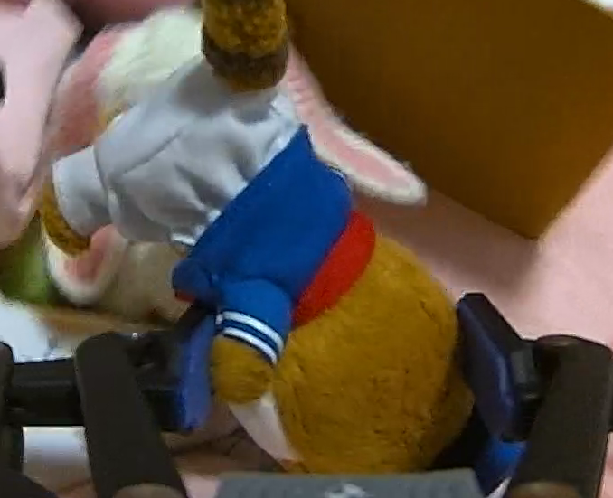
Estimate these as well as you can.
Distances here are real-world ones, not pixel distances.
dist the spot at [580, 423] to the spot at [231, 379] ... 2.2in.
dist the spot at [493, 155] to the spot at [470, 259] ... 1.6in.
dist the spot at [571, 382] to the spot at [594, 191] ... 8.0in.
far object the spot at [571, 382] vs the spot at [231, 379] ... The spot at [231, 379].
